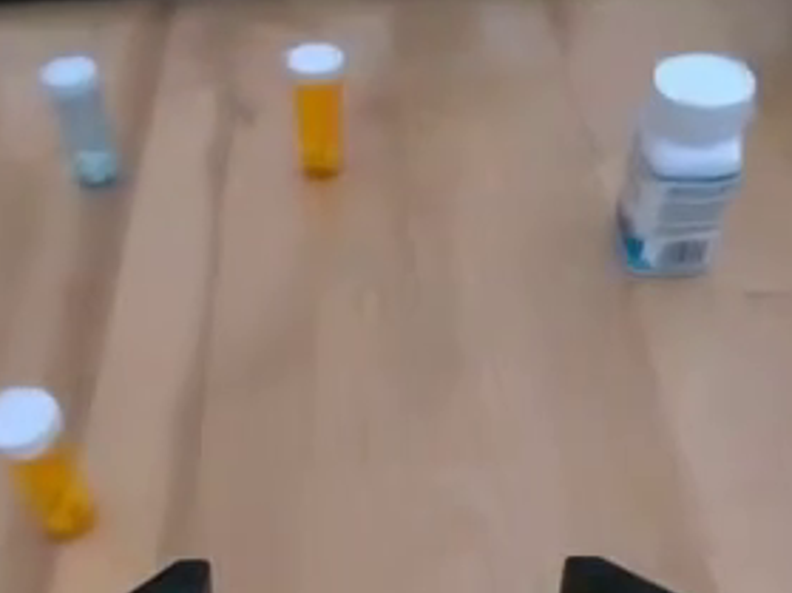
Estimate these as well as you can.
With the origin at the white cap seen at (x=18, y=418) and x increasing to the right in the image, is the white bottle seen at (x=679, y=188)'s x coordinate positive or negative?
positive
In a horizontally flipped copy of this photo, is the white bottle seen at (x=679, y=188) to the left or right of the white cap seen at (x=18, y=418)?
left
